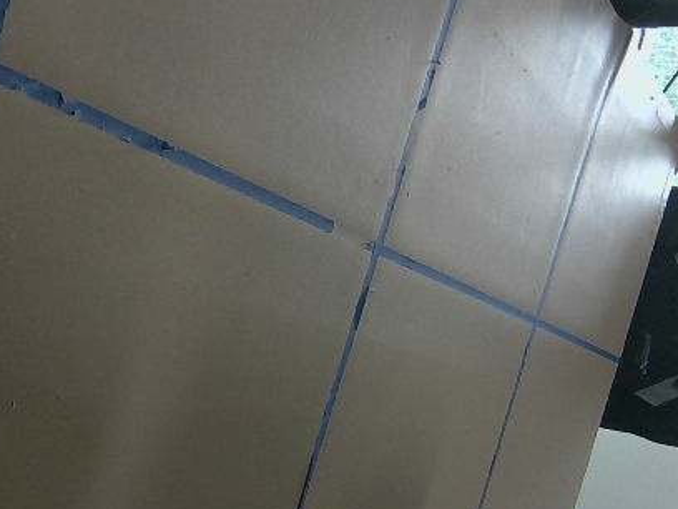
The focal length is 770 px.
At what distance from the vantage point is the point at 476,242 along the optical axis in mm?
850

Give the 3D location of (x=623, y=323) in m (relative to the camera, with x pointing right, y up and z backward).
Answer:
(0.475, -0.117, -1.341)

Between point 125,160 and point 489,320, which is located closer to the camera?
point 125,160

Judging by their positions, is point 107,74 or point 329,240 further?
point 329,240

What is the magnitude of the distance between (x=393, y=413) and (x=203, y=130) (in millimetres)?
392

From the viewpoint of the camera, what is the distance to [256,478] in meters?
0.620

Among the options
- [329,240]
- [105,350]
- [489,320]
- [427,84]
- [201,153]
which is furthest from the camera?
[489,320]

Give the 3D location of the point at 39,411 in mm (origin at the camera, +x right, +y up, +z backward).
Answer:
(-178, -93, -441)

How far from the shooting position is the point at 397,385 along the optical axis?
77.6cm

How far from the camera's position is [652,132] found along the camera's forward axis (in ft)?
4.094

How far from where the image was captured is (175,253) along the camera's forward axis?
50.7 cm

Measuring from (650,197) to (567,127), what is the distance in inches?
15.87

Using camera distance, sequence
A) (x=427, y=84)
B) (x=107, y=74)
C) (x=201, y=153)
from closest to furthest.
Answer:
(x=107, y=74) < (x=201, y=153) < (x=427, y=84)

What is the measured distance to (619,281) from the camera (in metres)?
1.269

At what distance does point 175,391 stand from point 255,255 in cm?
11.6

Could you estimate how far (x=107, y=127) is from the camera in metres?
0.447

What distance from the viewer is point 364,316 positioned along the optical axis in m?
0.704

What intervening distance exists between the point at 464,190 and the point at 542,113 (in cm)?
17.9

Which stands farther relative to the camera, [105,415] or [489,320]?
[489,320]

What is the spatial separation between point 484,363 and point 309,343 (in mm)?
351

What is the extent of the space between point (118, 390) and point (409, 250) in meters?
0.342

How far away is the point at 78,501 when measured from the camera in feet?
1.566

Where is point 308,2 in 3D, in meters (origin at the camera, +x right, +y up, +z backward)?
(-0.023, 0.180, -0.566)
